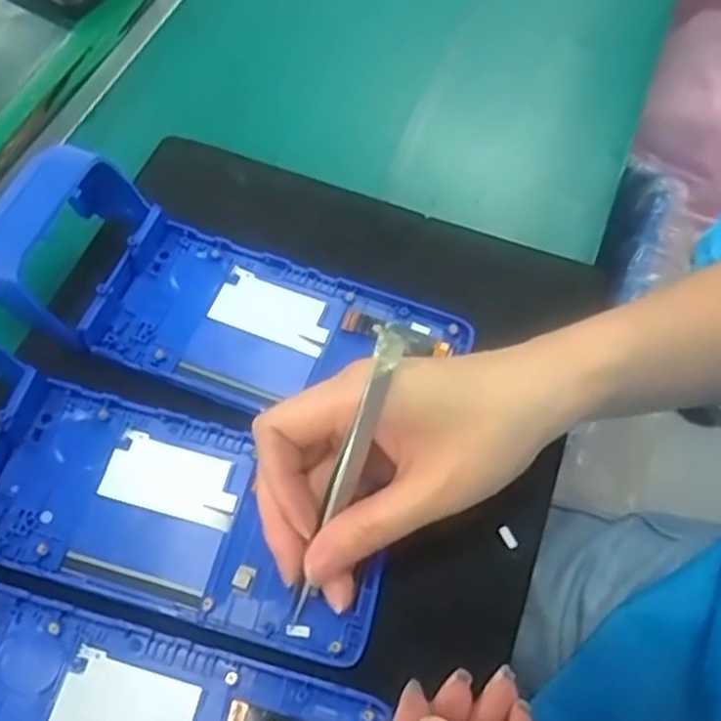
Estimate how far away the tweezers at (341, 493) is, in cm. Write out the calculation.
Edge pixels: (394, 323), (295, 626)
Physical size across the line of sight ≈ 11.3 cm
Apparent size = √((394 - 295)² + (626 - 323)²) = 319 px
Focal length ≈ 760 px
Depth = focal length × physical size / apparent size = 760 × 11.3 / 319 = 26.9 cm
